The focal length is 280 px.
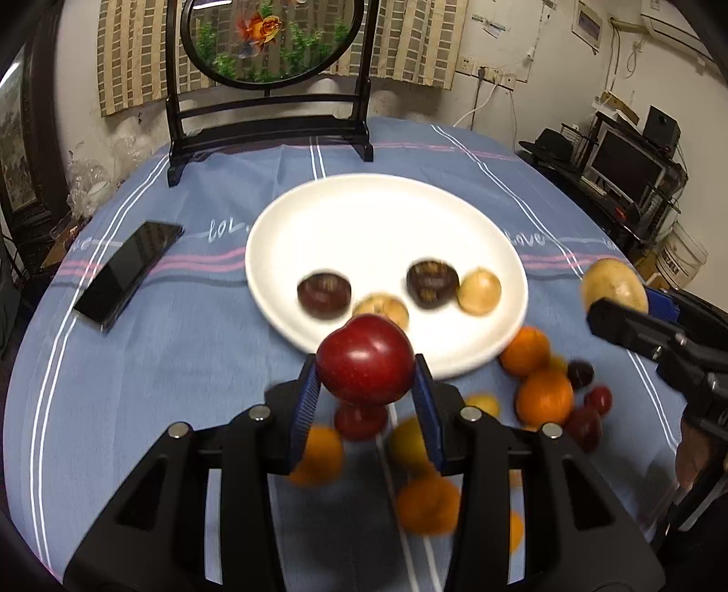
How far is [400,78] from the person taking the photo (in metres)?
0.779

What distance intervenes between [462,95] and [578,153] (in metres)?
0.777

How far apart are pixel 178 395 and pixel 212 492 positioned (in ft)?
0.237

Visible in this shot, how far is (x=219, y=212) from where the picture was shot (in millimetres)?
286

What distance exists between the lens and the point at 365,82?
0.393 m

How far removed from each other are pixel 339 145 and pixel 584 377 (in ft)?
1.735

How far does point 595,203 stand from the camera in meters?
0.804

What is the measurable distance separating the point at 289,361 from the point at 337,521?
0.114 metres

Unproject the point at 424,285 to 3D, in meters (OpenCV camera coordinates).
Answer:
(0.048, -0.003, 0.218)

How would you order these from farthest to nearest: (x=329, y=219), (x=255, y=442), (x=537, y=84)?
(x=537, y=84) → (x=329, y=219) → (x=255, y=442)

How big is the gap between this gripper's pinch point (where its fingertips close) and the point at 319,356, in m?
0.032

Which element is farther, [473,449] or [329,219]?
[329,219]

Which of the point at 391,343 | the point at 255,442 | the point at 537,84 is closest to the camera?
the point at 255,442

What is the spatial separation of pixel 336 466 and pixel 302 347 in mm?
73

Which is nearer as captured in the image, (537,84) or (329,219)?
(329,219)

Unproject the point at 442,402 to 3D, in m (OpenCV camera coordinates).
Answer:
(0.026, 0.037, 0.084)

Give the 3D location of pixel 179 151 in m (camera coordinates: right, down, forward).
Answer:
(-0.318, -0.236, 0.363)

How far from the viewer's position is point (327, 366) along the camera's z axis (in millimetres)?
100

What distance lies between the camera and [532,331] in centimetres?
19.2

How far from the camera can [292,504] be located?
12.3 cm

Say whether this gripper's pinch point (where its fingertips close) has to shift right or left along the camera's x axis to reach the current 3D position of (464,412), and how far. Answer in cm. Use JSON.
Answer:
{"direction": "right", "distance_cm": 3.1}

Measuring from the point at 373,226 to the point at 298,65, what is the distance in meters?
0.333

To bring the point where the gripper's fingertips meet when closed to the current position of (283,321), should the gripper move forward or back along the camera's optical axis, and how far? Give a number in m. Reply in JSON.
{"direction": "forward", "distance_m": 0.046}

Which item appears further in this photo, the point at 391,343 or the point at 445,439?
the point at 391,343

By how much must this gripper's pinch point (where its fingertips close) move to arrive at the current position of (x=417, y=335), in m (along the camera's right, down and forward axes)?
(0.041, 0.001, 0.081)

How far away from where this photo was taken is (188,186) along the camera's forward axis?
344mm

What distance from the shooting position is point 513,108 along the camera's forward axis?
3.358 feet
